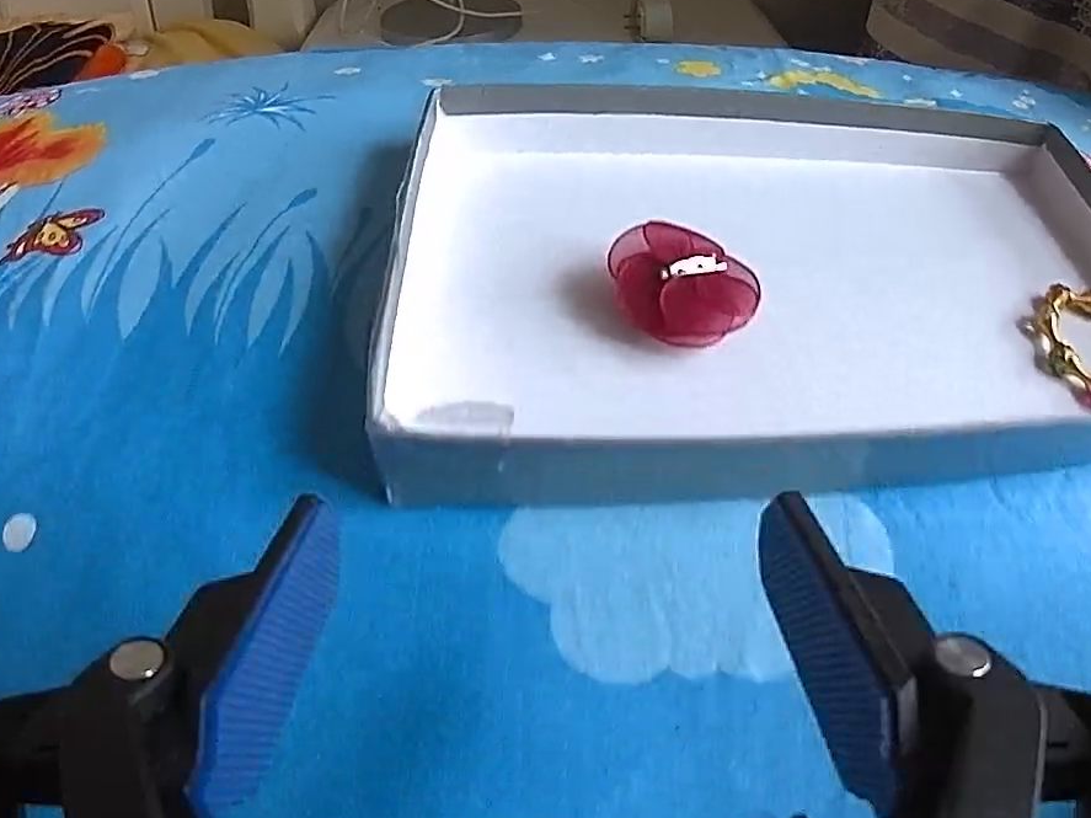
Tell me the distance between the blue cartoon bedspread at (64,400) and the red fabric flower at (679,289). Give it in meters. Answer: 0.199 m or so.
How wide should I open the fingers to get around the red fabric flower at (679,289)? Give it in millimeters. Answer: Somewhere near 46 mm.
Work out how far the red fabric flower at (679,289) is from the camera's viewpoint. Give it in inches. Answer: 8.7 in, roughly.
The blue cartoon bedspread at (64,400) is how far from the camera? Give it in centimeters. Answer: Close to 21.0 cm.
